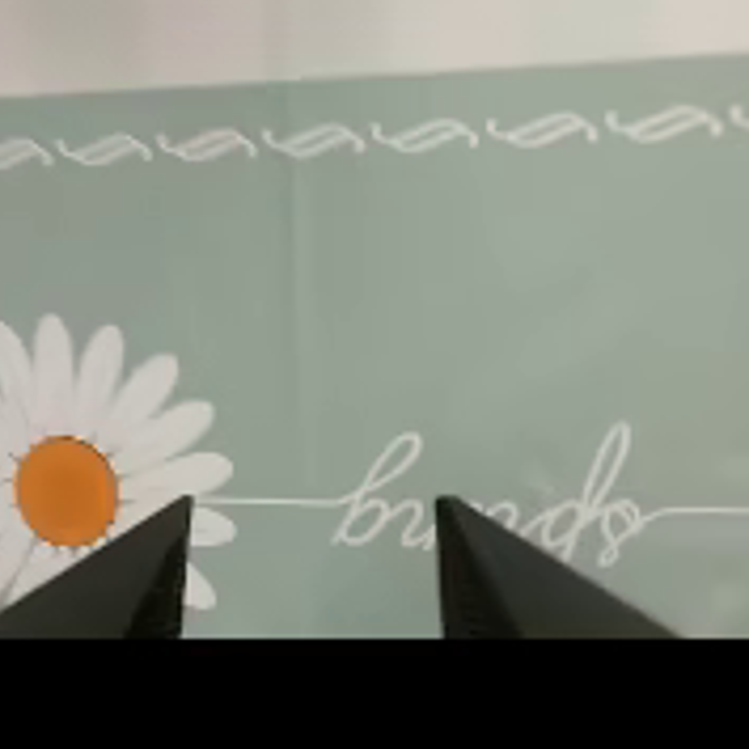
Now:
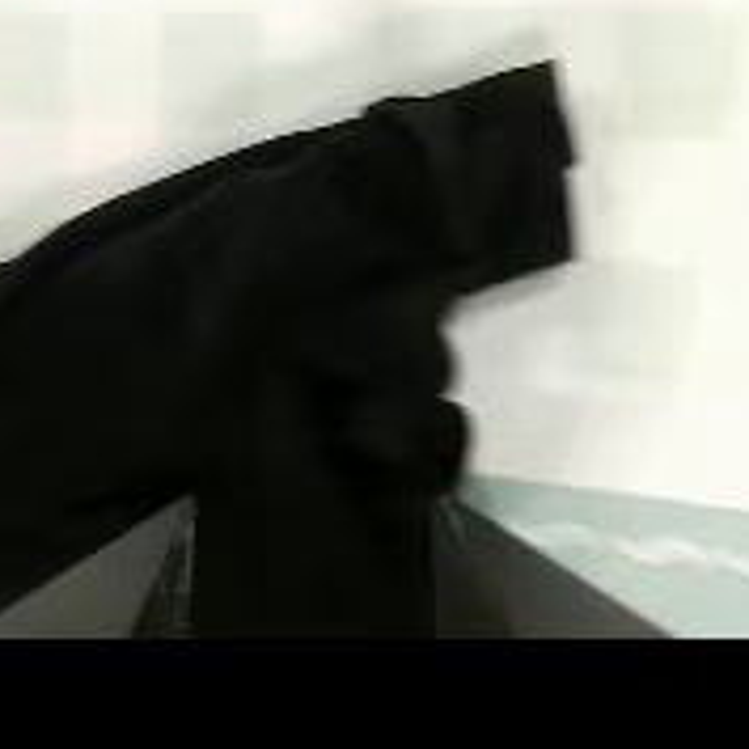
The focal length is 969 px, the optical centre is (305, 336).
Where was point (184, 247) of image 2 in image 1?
out of view
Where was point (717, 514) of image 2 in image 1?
[736, 104]
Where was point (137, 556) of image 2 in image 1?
on the gripper
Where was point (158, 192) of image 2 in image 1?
out of view
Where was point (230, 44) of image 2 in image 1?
out of view
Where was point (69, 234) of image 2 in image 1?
out of view
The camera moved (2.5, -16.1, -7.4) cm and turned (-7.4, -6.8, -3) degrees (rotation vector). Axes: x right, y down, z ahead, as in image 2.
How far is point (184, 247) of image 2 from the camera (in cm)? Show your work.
Match in image 1: out of view, so can't triangulate
Depth ≈ 33.9 cm
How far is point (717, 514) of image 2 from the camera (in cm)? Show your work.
Match in image 1: (736, 104)
Lens distortion: small
Corrected for the turn = (736, 104) rotated by (7.4, 6.8, 3) degrees = (921, -25)
Disparity in y = -25 - 514 = -539 px
Pixels from centre = -25 - 336 = -361 px
Depth = (focal length × move down - pixels from centre × move ahead) / disparity = (969 × (-16.1) - (-361) × (-7.4)) / (-539) = (-15600.9 - 2671.4) / (-539) = -18272.3 / (-539) = 33.9 cm
